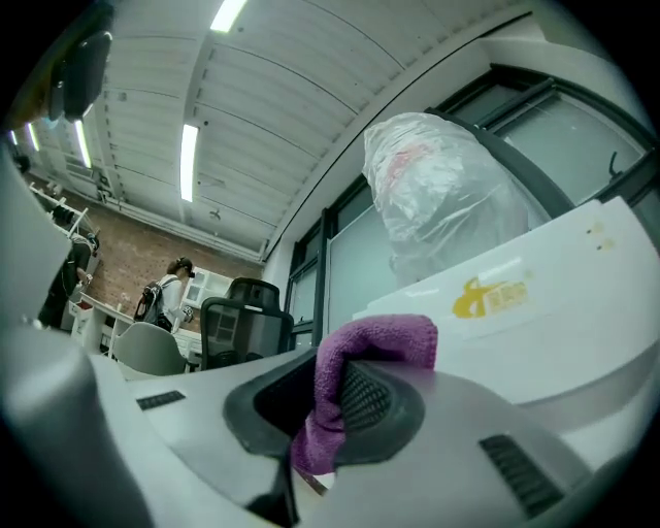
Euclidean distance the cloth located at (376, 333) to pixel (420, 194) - 21 centimetres
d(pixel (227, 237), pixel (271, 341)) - 272 centimetres
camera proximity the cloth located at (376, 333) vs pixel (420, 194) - the cloth located at (376, 333)
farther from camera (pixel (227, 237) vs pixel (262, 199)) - pixel (227, 237)
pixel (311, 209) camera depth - 210 centimetres
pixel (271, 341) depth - 81 centimetres
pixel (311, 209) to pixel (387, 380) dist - 225 centimetres
